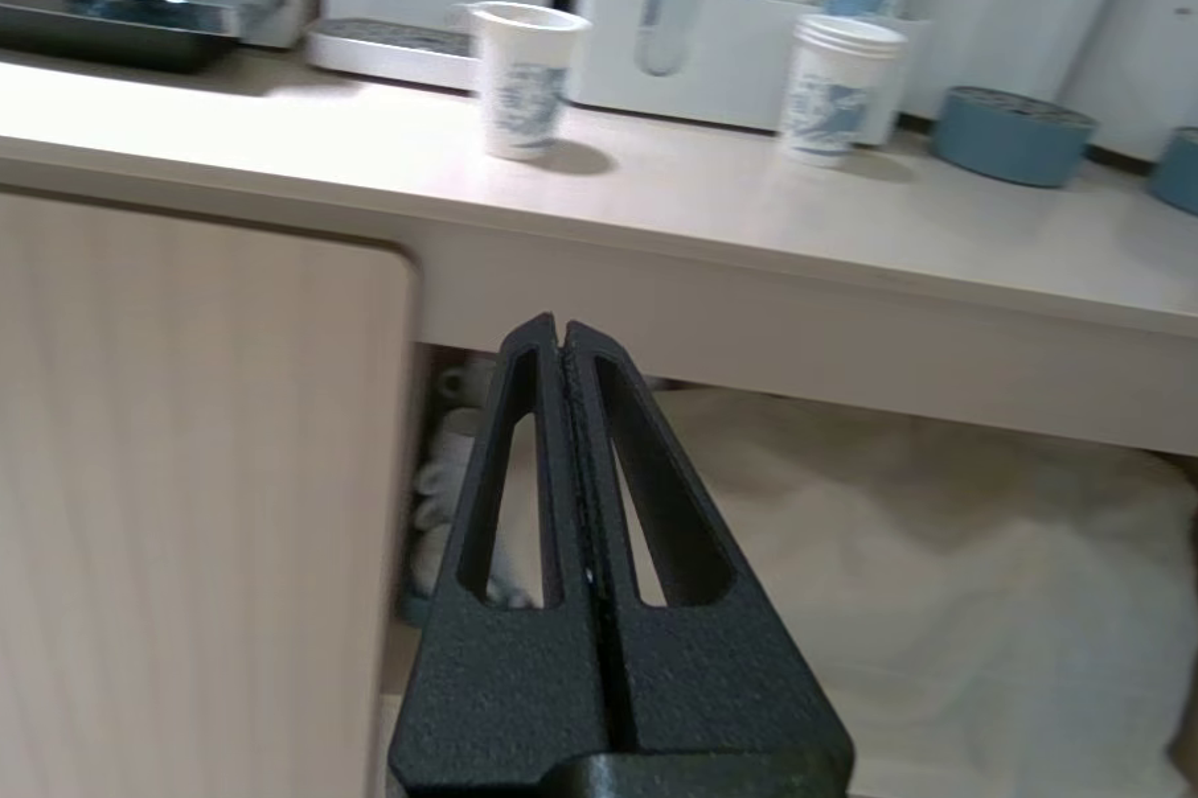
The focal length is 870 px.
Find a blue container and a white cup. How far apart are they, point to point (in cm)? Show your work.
Blue container: pixel (1010, 138), depth ≈ 70.2 cm
White cup: pixel (529, 35), depth ≈ 53.5 cm
Offset across the image ≈ 40.0 cm
Depth offset = 70.2 - 53.5 = 16.7 cm
Total distance = √(offset across the image² + depth offset²) = √(40.0² + 16.7²) = 43.3 cm
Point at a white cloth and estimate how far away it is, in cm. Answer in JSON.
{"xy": [969, 554], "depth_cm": 78.6}
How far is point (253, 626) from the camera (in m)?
0.727
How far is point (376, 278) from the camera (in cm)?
53.9
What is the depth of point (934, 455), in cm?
85.3
